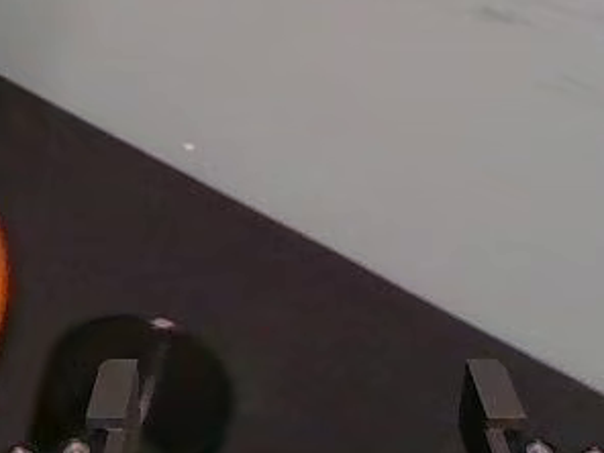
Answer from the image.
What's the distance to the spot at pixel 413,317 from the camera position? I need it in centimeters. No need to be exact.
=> About 48 centimeters
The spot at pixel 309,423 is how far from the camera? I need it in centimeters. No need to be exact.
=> About 38 centimeters
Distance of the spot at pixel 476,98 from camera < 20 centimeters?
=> No
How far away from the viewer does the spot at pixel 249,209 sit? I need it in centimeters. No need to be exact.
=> About 52 centimeters
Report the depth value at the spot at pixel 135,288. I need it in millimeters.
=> About 416 millimeters
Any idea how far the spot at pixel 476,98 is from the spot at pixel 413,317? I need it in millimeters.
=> About 131 millimeters
